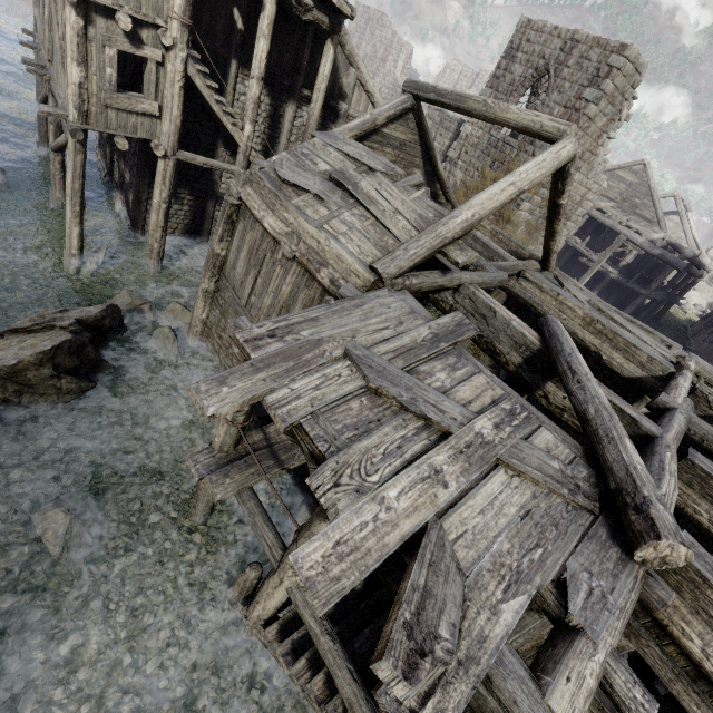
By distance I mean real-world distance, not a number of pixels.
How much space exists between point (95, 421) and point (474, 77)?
173 feet

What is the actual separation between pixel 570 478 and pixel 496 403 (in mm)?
1117

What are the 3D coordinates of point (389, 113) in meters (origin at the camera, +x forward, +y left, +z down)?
(9.49, -0.88, -6.48)

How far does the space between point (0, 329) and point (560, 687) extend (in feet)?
42.7

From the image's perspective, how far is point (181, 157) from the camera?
11305mm

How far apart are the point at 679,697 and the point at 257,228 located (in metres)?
9.78

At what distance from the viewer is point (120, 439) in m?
8.28

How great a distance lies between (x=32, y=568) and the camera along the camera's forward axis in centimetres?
614

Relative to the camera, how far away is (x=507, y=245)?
42.6ft

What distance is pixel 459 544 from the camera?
10.6ft

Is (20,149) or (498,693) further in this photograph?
(20,149)

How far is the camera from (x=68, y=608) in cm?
592

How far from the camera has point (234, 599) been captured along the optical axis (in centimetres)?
646

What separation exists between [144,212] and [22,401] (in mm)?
9074

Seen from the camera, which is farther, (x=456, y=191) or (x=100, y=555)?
(x=456, y=191)

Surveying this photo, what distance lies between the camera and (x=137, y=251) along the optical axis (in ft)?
45.4

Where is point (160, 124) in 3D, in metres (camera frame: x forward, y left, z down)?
(10.69, 5.86, -6.96)

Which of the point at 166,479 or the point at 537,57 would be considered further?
the point at 537,57

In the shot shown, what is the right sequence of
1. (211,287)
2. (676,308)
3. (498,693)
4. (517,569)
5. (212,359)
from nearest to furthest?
(498,693) → (517,569) → (211,287) → (212,359) → (676,308)

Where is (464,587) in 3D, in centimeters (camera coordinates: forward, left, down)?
(294, -89, 191)

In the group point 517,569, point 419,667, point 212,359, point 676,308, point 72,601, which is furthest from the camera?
point 676,308

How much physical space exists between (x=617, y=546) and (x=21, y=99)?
3197 cm

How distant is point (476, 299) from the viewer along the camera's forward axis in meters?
7.32
